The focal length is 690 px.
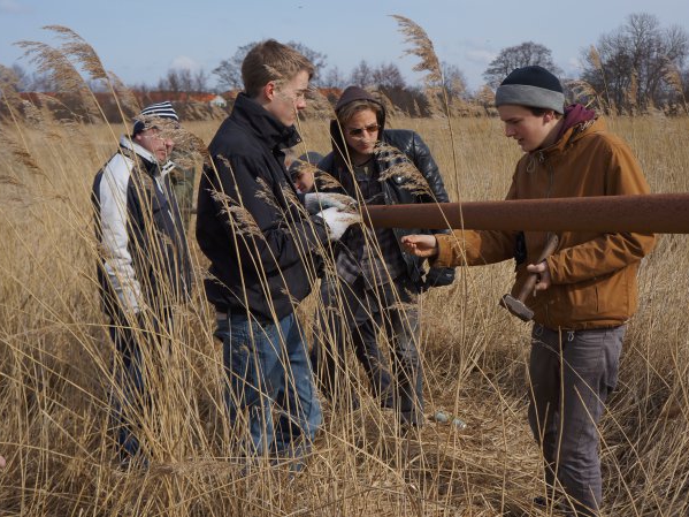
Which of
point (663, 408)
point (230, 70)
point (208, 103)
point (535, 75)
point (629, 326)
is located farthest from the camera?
point (230, 70)

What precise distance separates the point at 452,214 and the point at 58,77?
1.33 m

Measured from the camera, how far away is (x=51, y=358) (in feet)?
11.9

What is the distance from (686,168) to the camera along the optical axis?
225 inches

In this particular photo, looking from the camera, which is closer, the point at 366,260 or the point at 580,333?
the point at 580,333

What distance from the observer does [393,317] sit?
3422mm

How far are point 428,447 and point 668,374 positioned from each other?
1260 millimetres

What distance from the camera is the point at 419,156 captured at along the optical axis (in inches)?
131

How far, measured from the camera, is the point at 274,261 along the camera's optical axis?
7.94ft

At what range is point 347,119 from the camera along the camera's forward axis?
320 cm

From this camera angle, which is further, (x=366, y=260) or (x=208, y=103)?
(x=208, y=103)

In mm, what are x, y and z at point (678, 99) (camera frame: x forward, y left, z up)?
(7265, -3527, 1679)

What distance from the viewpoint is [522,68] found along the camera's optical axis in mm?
2297

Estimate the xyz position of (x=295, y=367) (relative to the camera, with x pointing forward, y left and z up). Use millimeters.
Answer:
(2665, 190, -420)

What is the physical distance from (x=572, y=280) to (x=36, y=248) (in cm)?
397

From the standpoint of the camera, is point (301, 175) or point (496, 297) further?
point (496, 297)

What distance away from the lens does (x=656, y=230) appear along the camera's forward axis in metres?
1.30

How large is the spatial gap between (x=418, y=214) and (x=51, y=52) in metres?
1.25

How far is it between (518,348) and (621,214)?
2732 mm

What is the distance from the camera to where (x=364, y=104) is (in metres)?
3.19

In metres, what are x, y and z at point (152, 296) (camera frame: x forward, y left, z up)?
(2.38, 0.66, -0.13)

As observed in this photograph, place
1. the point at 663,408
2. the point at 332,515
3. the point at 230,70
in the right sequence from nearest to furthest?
the point at 332,515, the point at 663,408, the point at 230,70

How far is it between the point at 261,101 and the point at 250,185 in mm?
358
